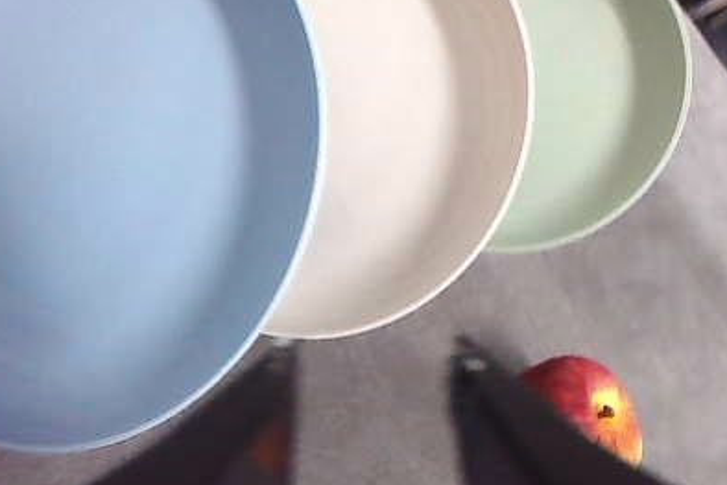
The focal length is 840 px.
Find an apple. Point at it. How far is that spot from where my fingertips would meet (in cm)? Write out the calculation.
Where the fingertips would meet: at (375, 365), depth ≈ 13.3 cm
Apple: at (576, 384), depth ≈ 42.4 cm
Forward = object depth - fingertip depth = 42.4 - 13.3 = 29.1 cm
Right of the fingertips ≈ 10.1 cm
Down from the fingertips ≈ 6.8 cm
Distance = sqrt(forward^2 + right^2 + down^2) = sqrt(29.1^2 + 10.1^2 + 6.8^2) = 31.5 cm
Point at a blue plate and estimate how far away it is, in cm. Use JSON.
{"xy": [80, 48], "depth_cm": 31.0}
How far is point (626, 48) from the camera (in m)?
0.482
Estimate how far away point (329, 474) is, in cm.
38.8
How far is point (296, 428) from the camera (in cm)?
11.1
